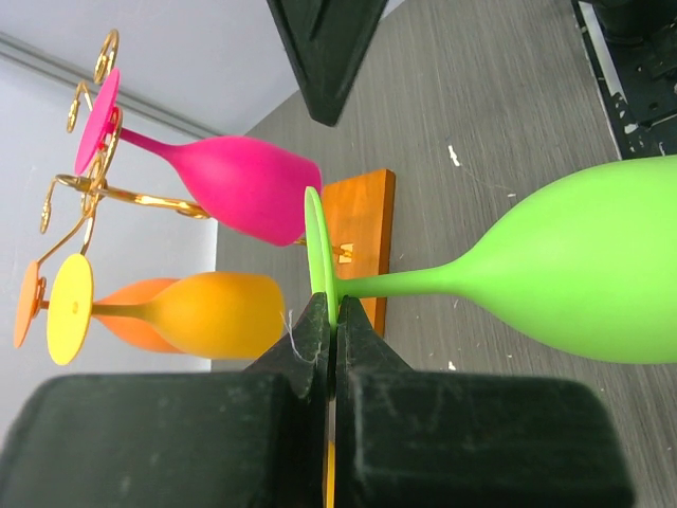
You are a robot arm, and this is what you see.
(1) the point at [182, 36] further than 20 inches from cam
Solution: Yes
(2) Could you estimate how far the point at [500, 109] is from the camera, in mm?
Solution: About 445 millimetres
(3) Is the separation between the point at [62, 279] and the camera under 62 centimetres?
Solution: Yes
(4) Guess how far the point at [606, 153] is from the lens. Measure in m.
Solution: About 0.360 metres
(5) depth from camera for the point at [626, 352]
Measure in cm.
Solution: About 13.6 centimetres
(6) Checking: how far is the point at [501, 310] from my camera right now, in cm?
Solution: About 14.9 centimetres
